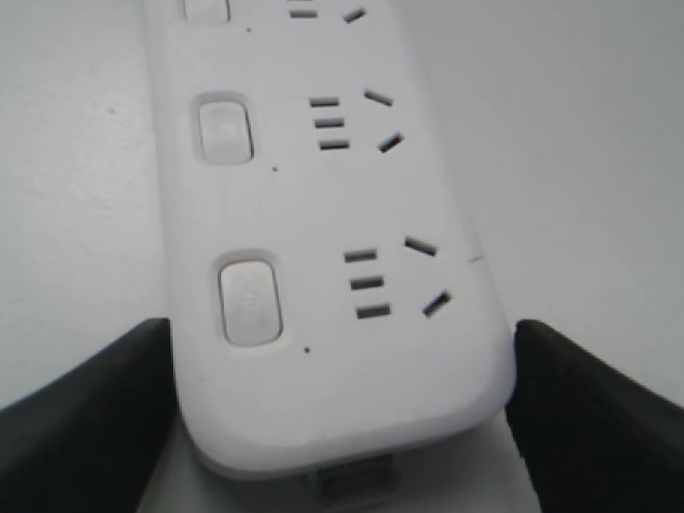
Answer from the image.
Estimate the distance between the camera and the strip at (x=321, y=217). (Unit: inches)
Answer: 4.7 inches
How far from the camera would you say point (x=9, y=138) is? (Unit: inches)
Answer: 5.9 inches
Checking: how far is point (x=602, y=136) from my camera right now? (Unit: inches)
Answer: 7.3 inches
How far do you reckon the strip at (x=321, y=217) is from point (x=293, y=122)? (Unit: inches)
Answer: 1.0 inches
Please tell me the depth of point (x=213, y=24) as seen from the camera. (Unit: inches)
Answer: 5.5 inches
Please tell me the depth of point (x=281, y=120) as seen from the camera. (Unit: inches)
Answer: 5.1 inches
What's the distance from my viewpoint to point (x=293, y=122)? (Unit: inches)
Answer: 5.1 inches
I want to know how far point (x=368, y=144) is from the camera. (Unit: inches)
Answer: 5.1 inches
